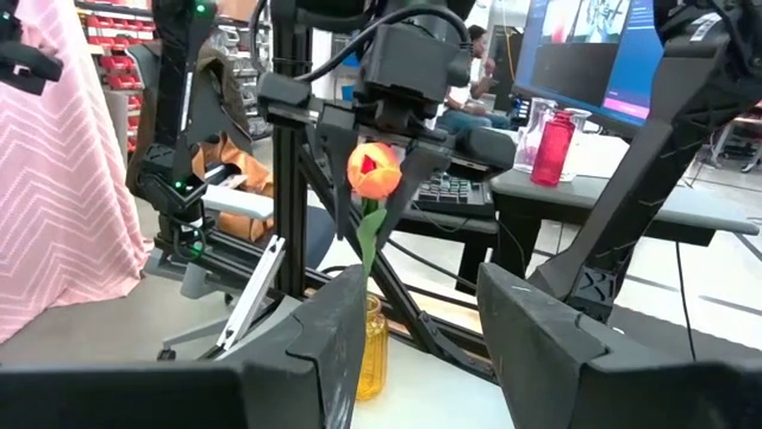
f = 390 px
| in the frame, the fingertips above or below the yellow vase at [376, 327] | above |
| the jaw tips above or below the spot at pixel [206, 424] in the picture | above |
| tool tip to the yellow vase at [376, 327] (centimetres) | 31.8 |
